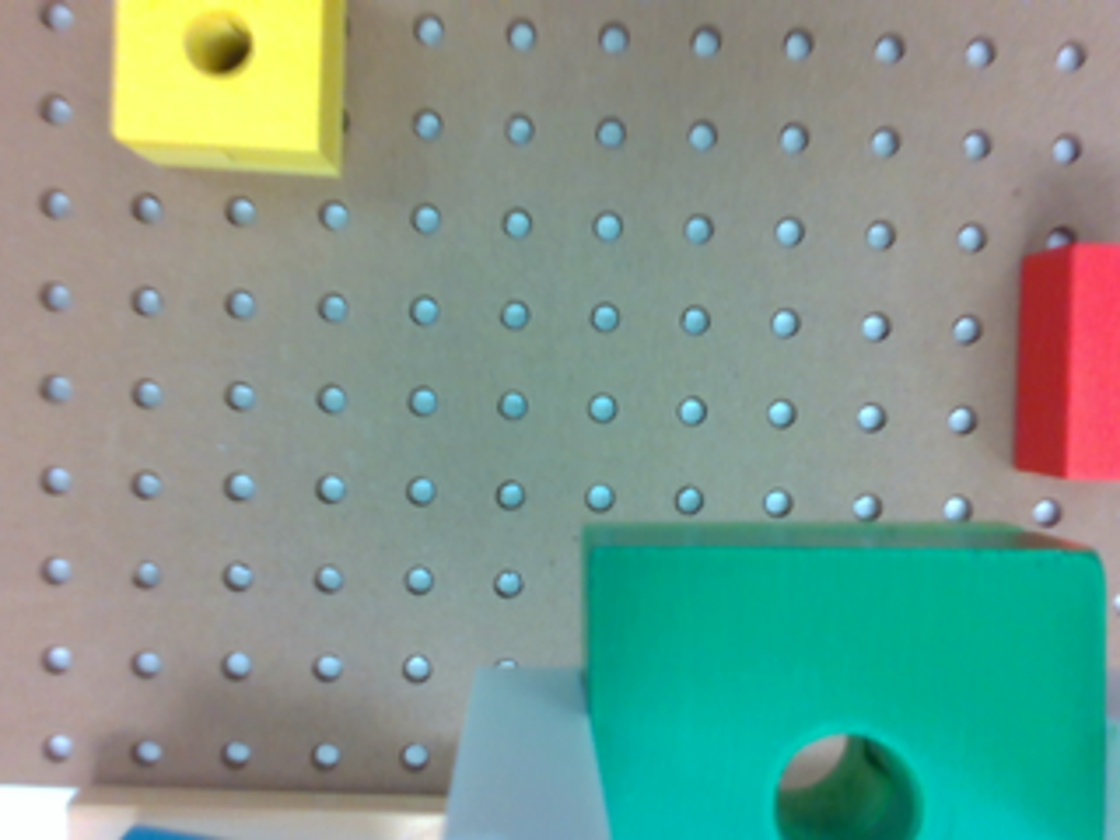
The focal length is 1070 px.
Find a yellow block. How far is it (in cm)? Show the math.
Pixel: (222, 82)
Endpoints: (117, 87), (341, 87)
Size in pixels = 341 - 117 = 224 px
Physical size ~ 5.5 cm
Distance = focal length * physical size / size in pixels = 1070 * 5.5 / 224 = 26.3 cm
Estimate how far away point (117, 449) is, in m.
0.302
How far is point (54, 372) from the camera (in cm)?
30.0
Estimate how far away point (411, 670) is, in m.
0.306
